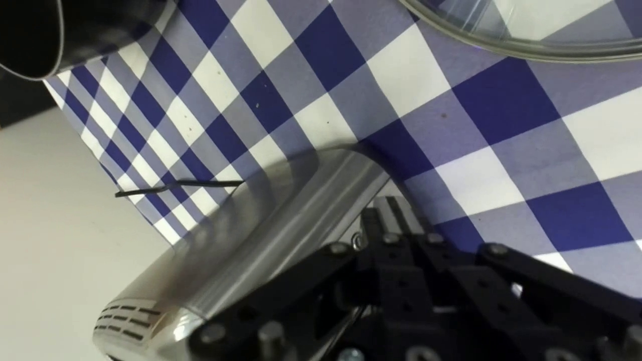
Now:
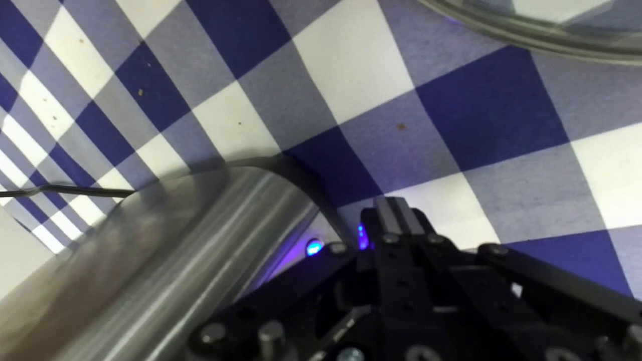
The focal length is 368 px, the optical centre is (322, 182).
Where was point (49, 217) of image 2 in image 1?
[171, 211]
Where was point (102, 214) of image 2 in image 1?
[216, 205]
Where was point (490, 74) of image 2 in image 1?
[501, 75]
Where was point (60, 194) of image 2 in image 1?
[183, 189]
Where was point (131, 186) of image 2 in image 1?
[241, 177]
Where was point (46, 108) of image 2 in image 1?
[185, 122]
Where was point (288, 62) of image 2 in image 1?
[363, 77]
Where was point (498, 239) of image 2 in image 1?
[522, 197]
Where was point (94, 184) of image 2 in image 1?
[212, 178]
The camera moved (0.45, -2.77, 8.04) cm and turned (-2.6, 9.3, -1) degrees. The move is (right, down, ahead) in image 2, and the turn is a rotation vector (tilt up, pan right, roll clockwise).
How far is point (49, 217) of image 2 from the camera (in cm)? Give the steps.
Match in image 1: (171, 211)
Lens distortion: small
Corrected for the turn = (171, 211) rotated by (2.6, -9.3, 1) degrees = (96, 193)
Disparity in x = 96 − 49 = 47 px
Pixels from centre = 96 − 322 = -226 px
Depth = (focal length × move right − pixels from centre × move ahead) / disparity = (368 × 0.45 − (-226) × 8.04) / 47 = (165.6 − (-1817.04)) / 47 = 1982.64 / 47 = 42.2 cm
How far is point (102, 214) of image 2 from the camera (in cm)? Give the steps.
Match in image 1: (216, 205)
Lens distortion: small
Corrected for the turn = (216, 205) rotated by (2.6, -9.3, 1) degrees = (147, 187)
Disparity in x = 147 − 102 = 45 px
Pixels from centre = 147 − 322 = -175 px
Depth = (focal length × move right − pixels from centre × move ahead) / disparity = (368 × 0.45 − (-175) × 8.04) / 45 = (165.6 − (-1407)) / 45 = 1572.6 / 45 = 34.9 cm
